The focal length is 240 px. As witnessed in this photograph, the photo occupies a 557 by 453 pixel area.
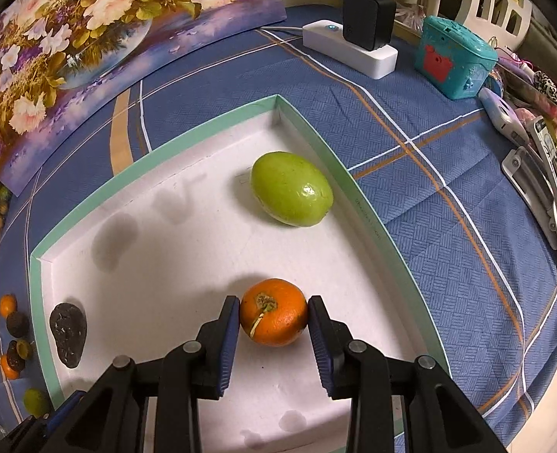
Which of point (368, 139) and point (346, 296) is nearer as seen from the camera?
point (346, 296)

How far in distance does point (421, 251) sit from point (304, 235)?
8.1 cm

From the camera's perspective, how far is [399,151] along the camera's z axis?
166mm

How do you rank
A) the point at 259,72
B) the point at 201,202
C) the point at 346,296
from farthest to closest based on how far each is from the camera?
the point at 259,72 → the point at 201,202 → the point at 346,296

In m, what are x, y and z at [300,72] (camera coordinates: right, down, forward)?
(0.025, -0.166, 0.215)

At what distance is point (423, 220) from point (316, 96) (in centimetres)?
14.0

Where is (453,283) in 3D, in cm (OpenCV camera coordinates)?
(12.0, 3.7, 12.6)

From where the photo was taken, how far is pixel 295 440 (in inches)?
4.01

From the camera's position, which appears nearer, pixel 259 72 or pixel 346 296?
pixel 346 296

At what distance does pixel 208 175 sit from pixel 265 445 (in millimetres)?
198

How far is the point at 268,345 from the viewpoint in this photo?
109mm

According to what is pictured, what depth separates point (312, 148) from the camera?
0.508 ft

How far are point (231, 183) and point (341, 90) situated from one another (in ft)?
0.442

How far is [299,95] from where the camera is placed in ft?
0.644

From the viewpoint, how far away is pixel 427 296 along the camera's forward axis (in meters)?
0.127

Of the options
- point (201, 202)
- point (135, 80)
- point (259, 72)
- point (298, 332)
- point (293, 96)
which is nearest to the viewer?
point (298, 332)

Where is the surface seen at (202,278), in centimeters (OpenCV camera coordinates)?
(-4.9, 3.3, 14.6)

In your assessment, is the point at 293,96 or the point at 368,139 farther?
the point at 293,96

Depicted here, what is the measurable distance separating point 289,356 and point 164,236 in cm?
12.0

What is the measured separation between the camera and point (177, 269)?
0.492ft

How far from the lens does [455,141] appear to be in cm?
16.6

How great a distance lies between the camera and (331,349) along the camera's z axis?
7.4 centimetres
